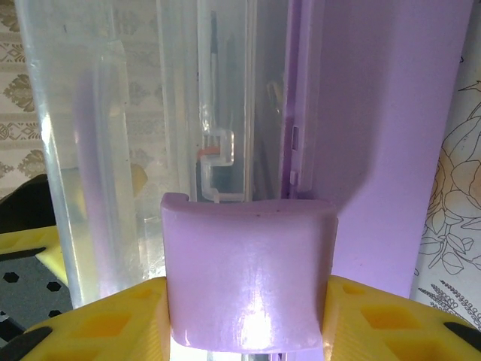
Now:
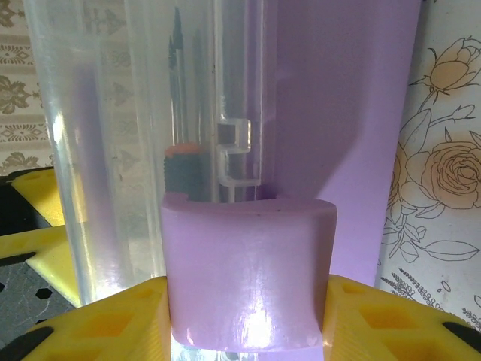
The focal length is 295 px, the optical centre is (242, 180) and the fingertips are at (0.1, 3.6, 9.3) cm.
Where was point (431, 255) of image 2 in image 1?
[478, 268]
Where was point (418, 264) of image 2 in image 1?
[463, 276]
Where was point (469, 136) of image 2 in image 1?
out of view
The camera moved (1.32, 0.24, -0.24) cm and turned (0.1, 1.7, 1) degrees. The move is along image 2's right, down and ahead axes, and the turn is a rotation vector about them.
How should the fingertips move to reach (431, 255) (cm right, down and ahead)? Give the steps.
Match in image 1: (478, 268)
Lens distortion: small
With the camera's turn undone = (478, 268) rotated by (-0.1, -1.7, -1) degrees = (466, 263)
Disparity in x = 466 − 431 = 35 px
Pixels from centre = 466 − 242 = 224 px
Depth = (focal length × move right − pixels from centre × move ahead) / disparity = (295 × 1.32 − 224 × (-0.24)) / 35 = (389.4 − (-53.76)) / 35 = 443.16 / 35 = 12.7 cm
Right of the camera ≈ 8.3 cm
Down from the camera ≈ 3.3 cm
From the fingertips = (right, down, depth) − fingertips = (8.3, 3.3, 12.7) − (0.1, 3.6, 9.3) = (8.2, -0.3, 3.4) cm
Would the fingertips close on that exact spot? no
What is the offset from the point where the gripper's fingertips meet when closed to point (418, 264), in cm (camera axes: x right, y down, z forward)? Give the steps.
Match in image 1: (463, 276)
Lens distortion: small
With the camera's turn undone = (463, 276) rotated by (-0.1, -1.7, -1) degrees = (451, 271)
Disparity in x = 451 − 418 = 33 px
Pixels from centre = 451 − 242 = 209 px
Depth = (focal length × move right − pixels from centre × move ahead) / disparity = (295 × 1.32 − 209 × (-0.24)) / 33 = (389.4 − (-50.16)) / 33 = 439.56 / 33 = 13.3 cm
Right of the camera ≈ 8.1 cm
Down from the camera ≈ 3.8 cm
From the fingertips = (right, down, depth) − fingertips = (8.1, 3.8, 13.3) − (0.1, 3.6, 9.3) = (8.0, 0.2, 4.0) cm
Would the fingertips close on that exact spot? no
